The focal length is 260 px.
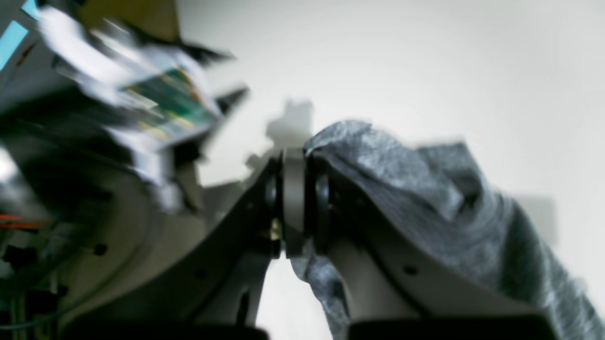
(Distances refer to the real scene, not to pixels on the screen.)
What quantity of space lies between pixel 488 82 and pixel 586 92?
0.07m

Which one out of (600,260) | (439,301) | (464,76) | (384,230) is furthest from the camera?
(464,76)

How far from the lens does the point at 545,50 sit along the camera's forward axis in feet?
0.73

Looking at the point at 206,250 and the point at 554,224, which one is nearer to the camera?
the point at 206,250

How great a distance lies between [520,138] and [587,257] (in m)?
0.09

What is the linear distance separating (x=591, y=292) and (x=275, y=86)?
0.34 meters

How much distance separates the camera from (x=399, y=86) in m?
0.27

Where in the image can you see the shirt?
[425,203]

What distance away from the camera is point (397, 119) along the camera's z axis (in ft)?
0.83

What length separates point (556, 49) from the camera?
0.22m

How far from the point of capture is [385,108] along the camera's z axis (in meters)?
0.26

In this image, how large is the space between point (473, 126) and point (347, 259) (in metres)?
0.20

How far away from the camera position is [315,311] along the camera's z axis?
0.20m

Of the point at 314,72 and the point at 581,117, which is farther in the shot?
the point at 314,72

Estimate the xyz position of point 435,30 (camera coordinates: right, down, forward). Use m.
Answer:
(0.143, -0.152, 0.280)

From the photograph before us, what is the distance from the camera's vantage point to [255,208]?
8.1 cm

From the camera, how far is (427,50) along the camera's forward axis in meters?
0.27

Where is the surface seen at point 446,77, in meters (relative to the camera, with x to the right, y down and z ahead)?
(0.139, -0.091, 0.251)
